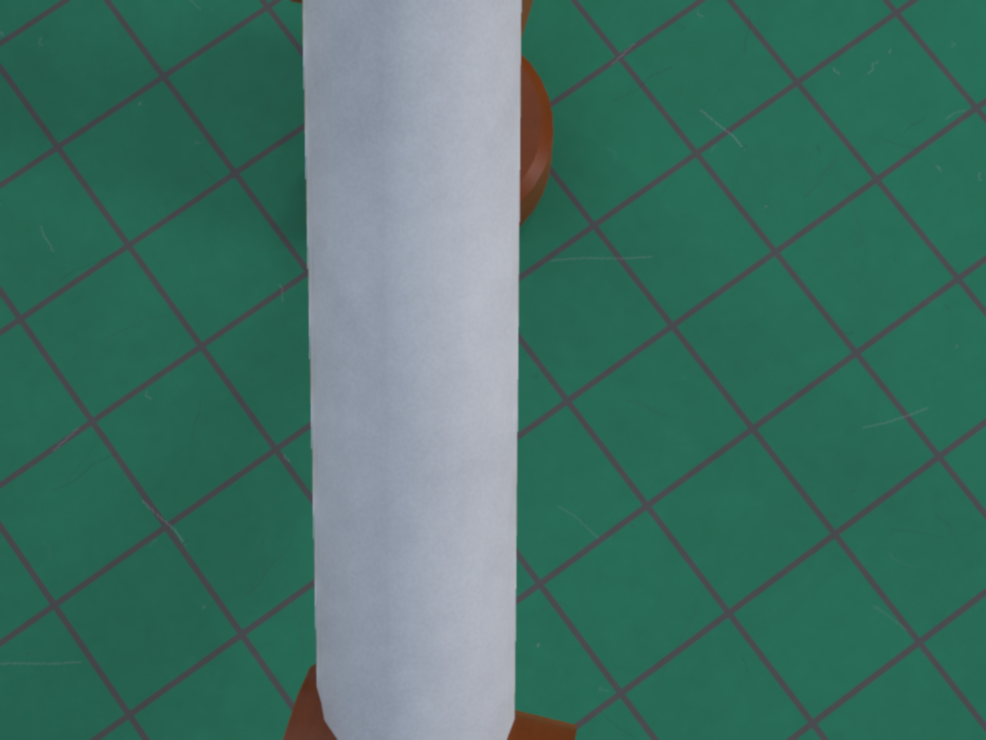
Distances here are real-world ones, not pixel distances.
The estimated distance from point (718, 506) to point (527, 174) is thirteen centimetres.
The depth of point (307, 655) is seventy-five centimetres.
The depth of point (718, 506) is seventy-six centimetres.
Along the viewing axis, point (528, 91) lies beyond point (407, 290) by thirty centimetres.
